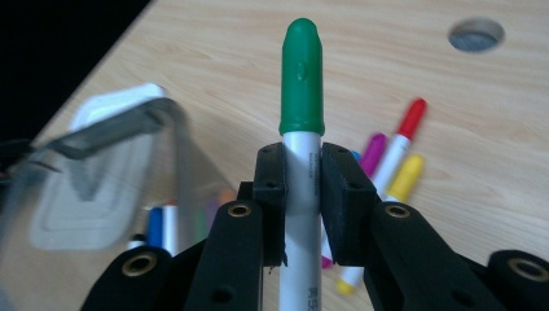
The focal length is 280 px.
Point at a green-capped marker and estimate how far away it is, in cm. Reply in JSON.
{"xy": [302, 118], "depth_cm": 9.7}
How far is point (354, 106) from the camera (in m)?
0.308
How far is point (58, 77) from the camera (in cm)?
61.3
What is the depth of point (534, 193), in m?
0.222
